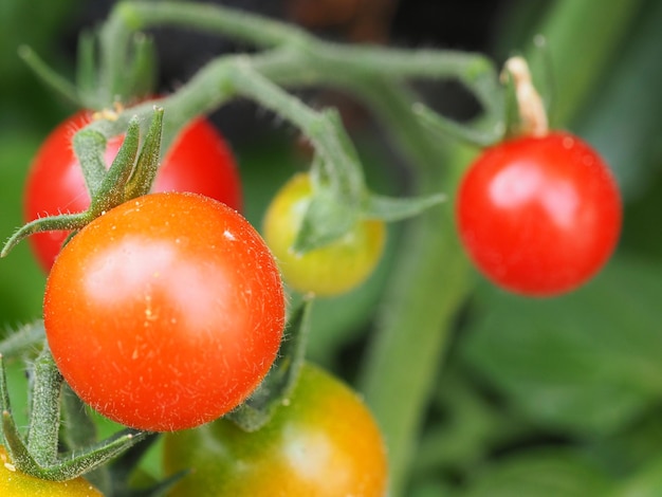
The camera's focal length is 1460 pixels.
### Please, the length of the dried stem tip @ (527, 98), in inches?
Approx. 0.5in.

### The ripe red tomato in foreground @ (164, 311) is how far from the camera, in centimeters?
Approx. 14.3cm.

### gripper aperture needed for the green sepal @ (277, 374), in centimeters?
Approx. 0.3cm.

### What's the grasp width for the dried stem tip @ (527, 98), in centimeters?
Approx. 0.3cm.

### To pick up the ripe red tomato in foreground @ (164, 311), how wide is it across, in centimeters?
Approx. 2.4cm.

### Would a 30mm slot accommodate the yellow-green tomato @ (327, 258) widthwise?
Yep.

